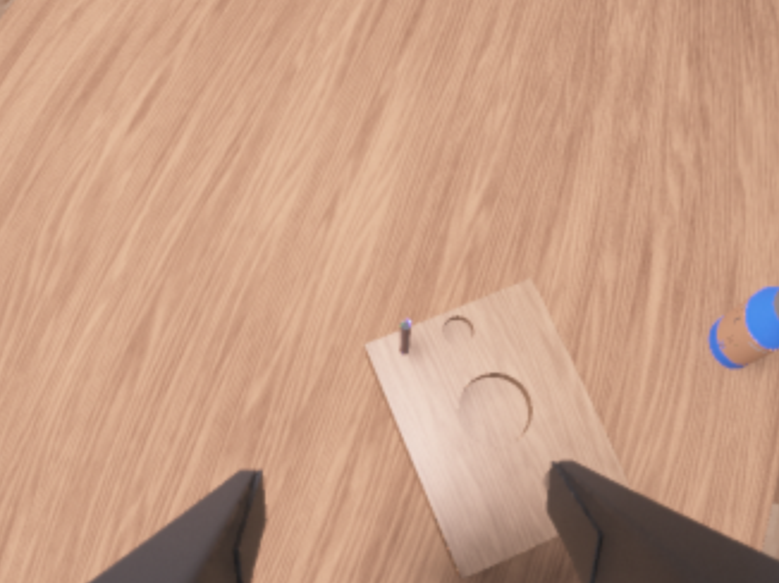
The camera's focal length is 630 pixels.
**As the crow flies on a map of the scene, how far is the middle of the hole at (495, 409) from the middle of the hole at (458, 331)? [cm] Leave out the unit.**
6.1

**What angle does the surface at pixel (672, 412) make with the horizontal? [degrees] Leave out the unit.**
0

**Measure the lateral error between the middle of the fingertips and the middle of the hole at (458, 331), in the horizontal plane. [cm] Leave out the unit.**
12.6

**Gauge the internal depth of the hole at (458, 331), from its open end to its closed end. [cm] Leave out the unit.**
0.9

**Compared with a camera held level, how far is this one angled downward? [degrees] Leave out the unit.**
70

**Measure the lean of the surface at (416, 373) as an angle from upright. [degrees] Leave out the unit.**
90

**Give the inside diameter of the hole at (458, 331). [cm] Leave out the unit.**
2.2

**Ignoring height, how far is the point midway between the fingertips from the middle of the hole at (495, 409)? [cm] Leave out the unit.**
9.1

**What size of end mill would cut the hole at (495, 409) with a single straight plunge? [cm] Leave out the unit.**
5.1

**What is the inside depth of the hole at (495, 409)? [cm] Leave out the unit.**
1.4

